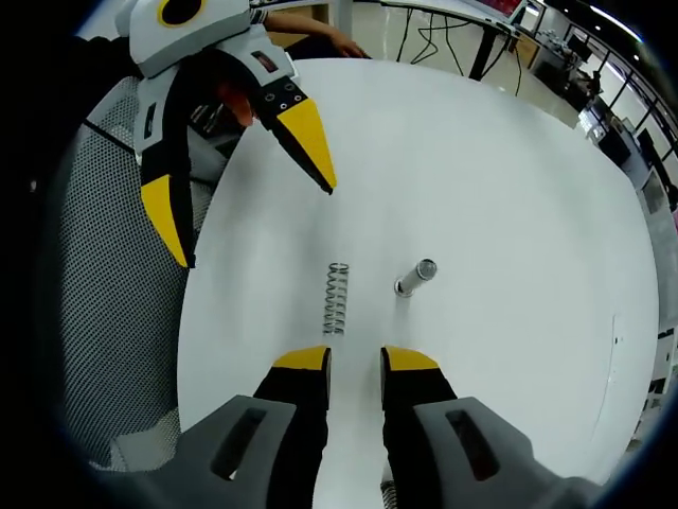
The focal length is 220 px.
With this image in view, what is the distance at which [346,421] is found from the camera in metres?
0.135

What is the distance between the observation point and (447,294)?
6.63 inches

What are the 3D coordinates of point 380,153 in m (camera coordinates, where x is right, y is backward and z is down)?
(0.034, -0.218, -0.103)

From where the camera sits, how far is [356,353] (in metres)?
0.154

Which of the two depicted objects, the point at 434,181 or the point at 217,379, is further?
the point at 434,181

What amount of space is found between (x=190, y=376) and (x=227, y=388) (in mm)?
43

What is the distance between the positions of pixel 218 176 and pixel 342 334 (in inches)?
8.40

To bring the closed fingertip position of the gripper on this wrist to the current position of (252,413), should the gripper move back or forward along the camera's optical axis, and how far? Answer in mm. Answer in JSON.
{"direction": "back", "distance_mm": 74}

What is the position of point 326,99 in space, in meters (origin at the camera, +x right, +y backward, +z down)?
(-0.029, -0.255, -0.208)

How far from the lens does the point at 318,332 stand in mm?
160

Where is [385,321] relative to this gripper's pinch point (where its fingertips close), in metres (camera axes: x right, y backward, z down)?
(0.024, -0.037, -0.009)

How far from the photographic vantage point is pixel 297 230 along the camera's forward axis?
0.188 meters

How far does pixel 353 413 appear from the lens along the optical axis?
0.138 metres

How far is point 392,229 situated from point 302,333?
0.367 feet

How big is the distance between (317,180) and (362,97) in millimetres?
236

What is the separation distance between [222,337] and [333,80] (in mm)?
369

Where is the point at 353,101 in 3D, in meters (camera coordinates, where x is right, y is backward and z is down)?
(0.007, -0.253, -0.201)

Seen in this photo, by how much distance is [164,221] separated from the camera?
0.258ft

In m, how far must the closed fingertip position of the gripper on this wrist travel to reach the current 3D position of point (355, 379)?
0.039

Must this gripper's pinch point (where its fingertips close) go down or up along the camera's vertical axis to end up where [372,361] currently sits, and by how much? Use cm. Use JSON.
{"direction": "down", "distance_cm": 1.9}

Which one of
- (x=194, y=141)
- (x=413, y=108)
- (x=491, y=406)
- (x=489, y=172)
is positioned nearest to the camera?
(x=491, y=406)

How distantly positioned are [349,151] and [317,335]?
180 millimetres

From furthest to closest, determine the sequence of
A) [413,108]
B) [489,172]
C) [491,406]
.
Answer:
1. [413,108]
2. [489,172]
3. [491,406]

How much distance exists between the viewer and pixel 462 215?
0.193 metres

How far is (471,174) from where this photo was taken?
0.691ft

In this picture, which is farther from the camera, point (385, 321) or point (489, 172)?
point (489, 172)
